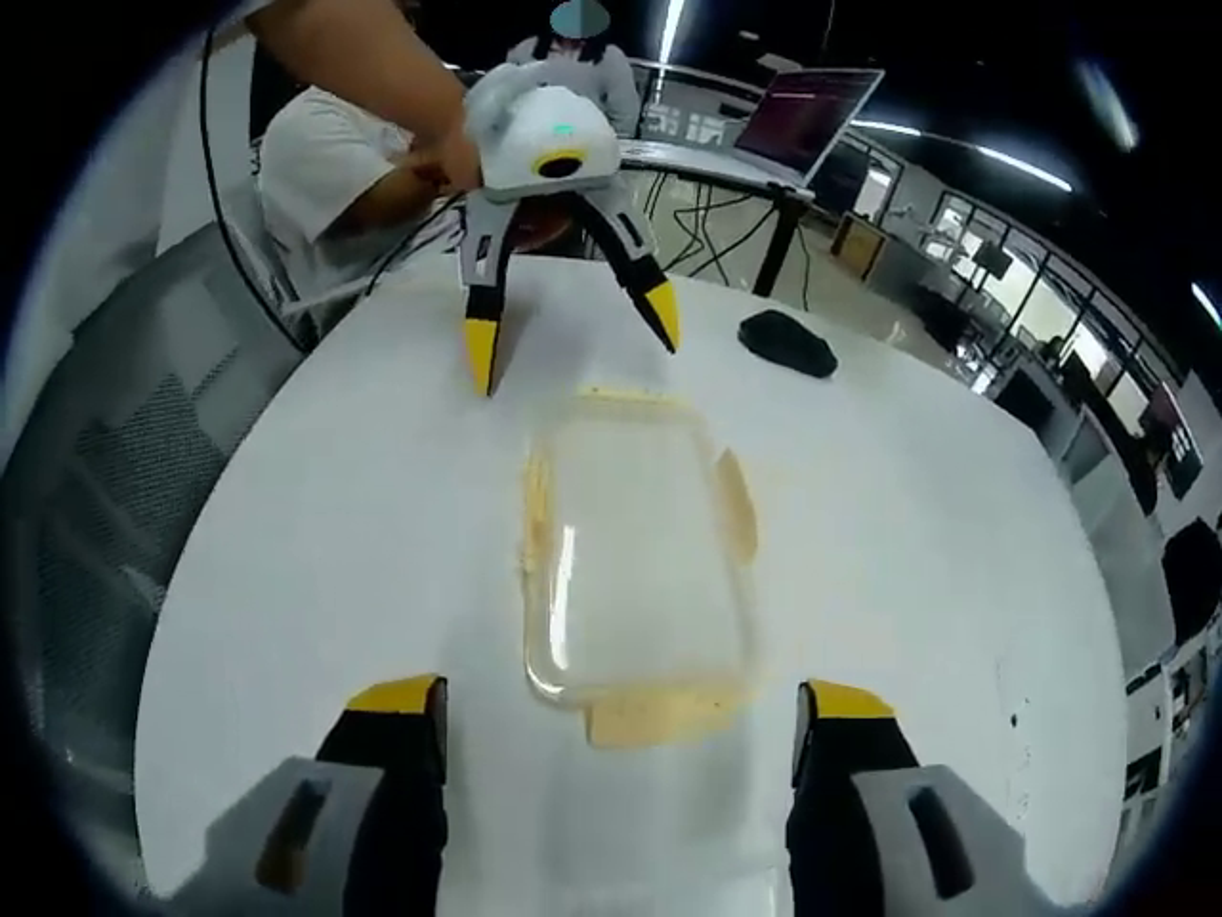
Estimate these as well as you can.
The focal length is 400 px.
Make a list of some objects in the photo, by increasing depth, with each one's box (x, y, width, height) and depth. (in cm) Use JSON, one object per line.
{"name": "clear plastic tray", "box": [523, 394, 233, 315], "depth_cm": 19.9}
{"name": "black computer mouse", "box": [739, 309, 99, 69], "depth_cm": 33.2}

